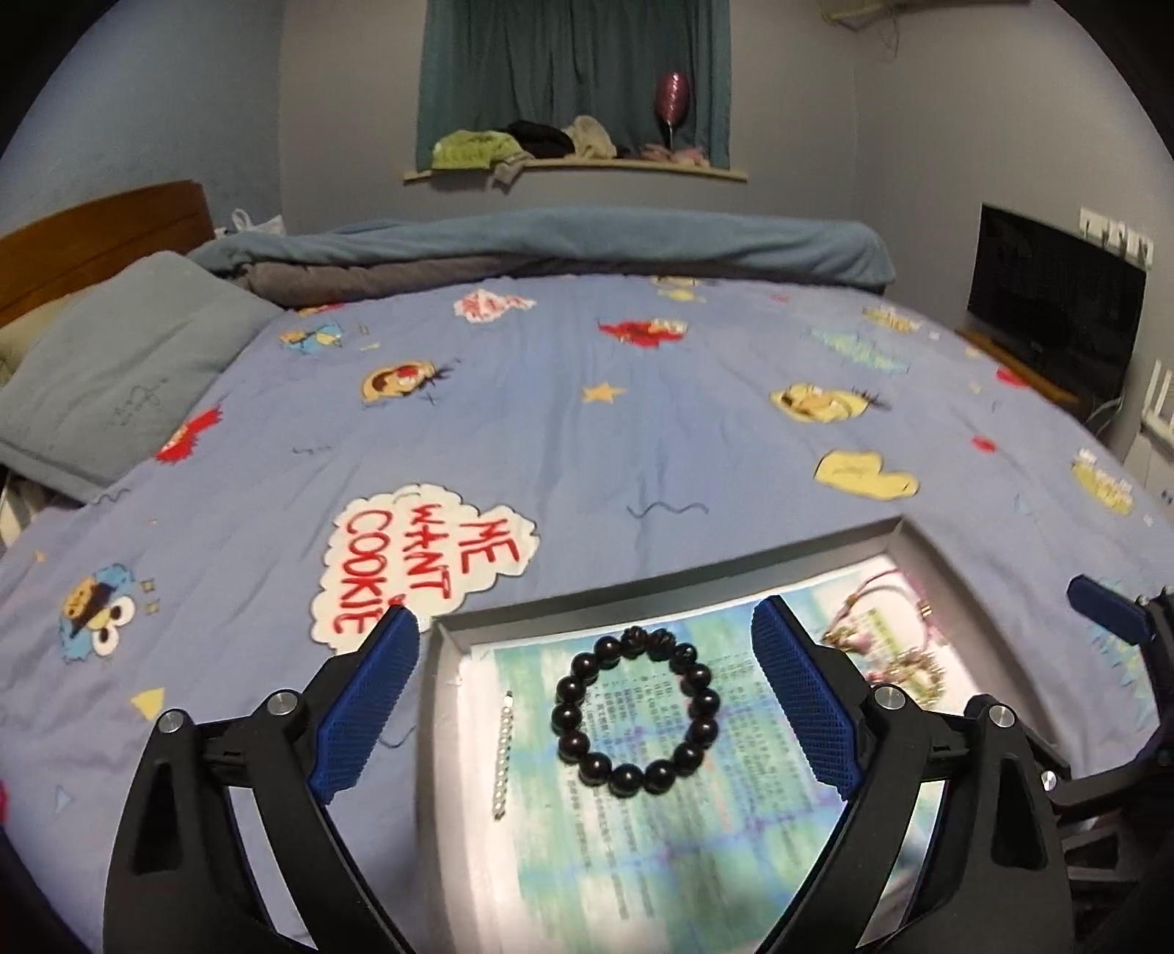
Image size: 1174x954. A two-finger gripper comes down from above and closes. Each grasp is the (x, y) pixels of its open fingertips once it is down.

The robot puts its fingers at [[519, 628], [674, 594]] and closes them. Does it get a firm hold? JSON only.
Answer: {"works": false, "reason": "misses"}

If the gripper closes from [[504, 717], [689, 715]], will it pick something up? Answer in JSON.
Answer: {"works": false, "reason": "slips"}

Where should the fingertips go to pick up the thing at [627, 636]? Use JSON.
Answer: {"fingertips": [[544, 699], [727, 719]]}

